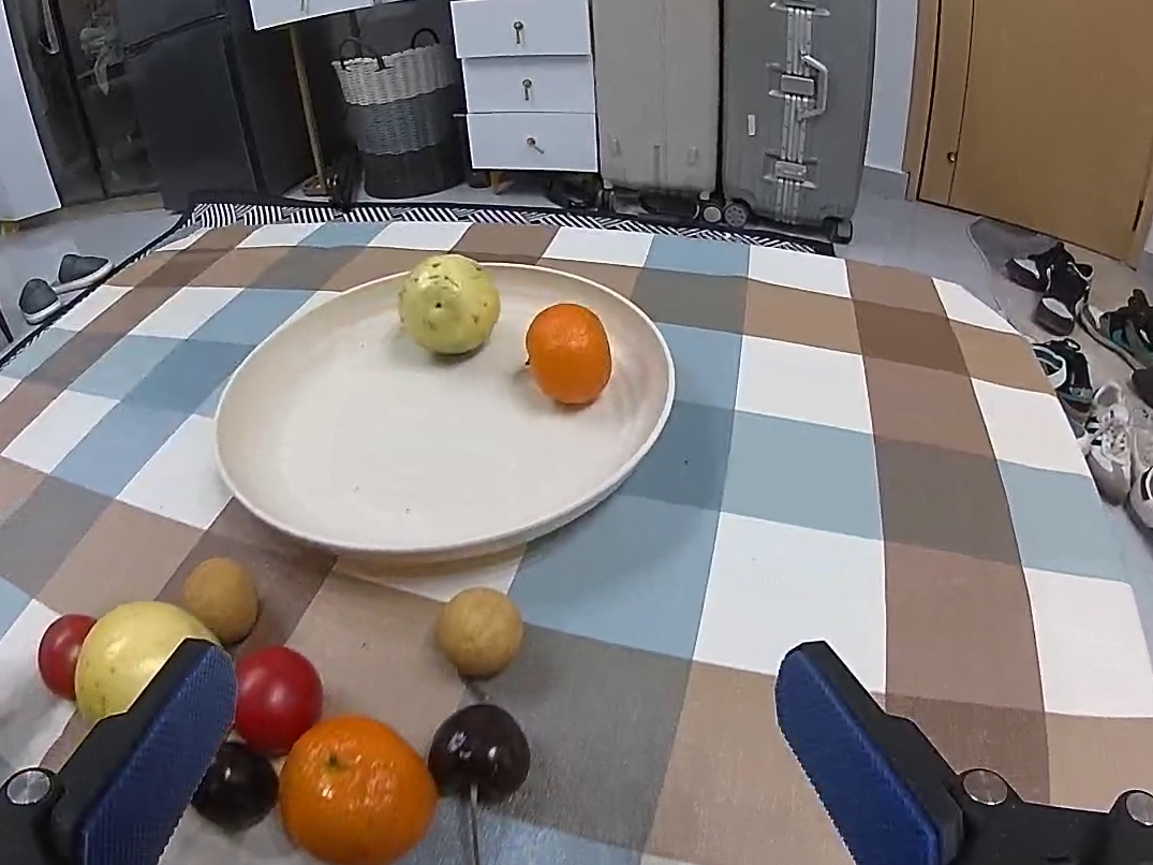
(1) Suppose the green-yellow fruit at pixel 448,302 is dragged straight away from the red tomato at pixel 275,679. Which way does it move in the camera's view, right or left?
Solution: right
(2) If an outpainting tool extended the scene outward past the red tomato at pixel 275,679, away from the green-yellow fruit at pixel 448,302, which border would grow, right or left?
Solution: left
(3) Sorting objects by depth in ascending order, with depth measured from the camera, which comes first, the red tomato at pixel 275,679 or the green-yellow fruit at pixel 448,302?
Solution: the red tomato
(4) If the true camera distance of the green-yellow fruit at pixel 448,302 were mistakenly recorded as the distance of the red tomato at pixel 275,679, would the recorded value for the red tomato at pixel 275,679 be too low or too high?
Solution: too high
